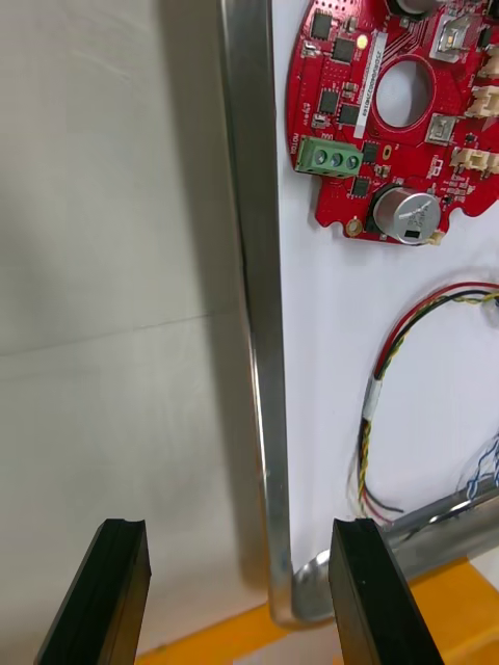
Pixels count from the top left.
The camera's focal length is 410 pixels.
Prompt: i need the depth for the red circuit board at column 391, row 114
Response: around 13.1 cm

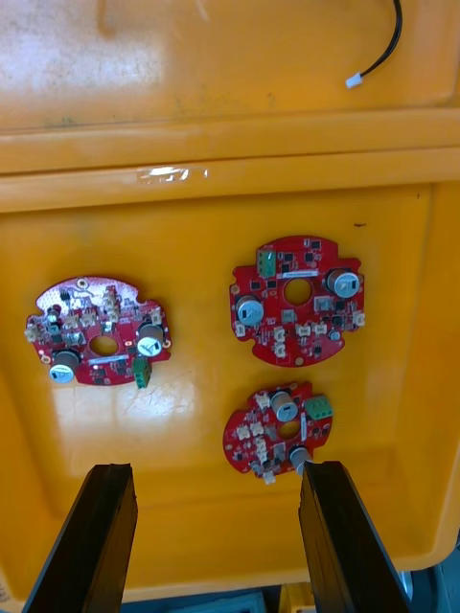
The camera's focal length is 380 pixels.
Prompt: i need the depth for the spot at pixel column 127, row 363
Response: around 26.9 cm

